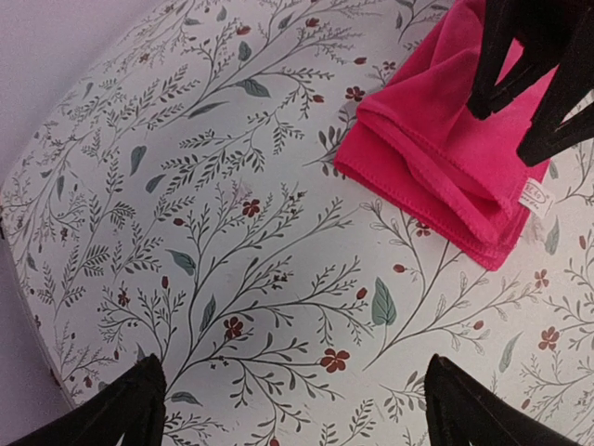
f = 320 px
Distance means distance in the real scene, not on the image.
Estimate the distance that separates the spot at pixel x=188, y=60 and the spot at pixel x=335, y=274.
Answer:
10.4 inches
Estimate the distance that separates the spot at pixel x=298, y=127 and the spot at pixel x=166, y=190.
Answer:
4.9 inches
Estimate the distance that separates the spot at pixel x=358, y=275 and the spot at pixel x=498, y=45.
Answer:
6.6 inches
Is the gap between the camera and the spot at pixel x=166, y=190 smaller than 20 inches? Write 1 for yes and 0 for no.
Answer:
1
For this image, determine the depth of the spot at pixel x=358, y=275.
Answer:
8.3 inches
